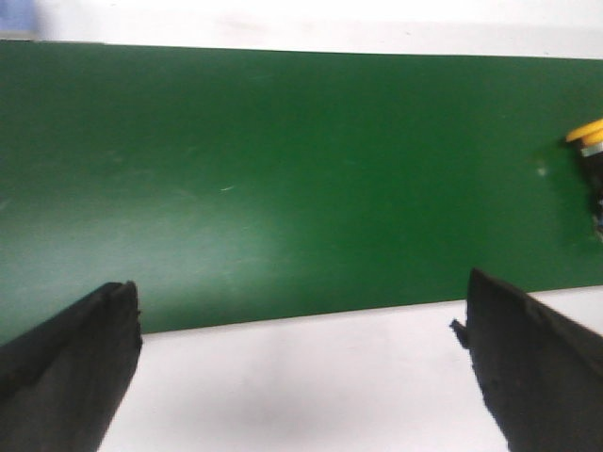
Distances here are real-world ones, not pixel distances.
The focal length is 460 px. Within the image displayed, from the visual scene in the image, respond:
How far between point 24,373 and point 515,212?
261mm

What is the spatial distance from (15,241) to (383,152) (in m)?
0.188

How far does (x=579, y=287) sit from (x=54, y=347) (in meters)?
0.278

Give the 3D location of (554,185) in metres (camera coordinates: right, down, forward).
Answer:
(0.150, -0.013, 0.279)

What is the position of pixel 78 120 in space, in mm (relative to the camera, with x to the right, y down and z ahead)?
(-110, -43, 230)

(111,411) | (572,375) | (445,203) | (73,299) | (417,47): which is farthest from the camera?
(417,47)

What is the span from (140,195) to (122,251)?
0.094ft

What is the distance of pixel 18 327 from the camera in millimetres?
204

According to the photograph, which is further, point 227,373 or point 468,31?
point 468,31

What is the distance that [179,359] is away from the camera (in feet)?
0.912

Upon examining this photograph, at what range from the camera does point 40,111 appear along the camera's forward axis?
8.93 inches

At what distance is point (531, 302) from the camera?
0.098m

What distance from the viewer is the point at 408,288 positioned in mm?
248

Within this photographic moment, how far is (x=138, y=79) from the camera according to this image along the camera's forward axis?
0.790ft

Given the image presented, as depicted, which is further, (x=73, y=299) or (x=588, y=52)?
(x=588, y=52)

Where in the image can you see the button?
(593,155)

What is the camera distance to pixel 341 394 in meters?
0.293

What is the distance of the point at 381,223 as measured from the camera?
25.2cm
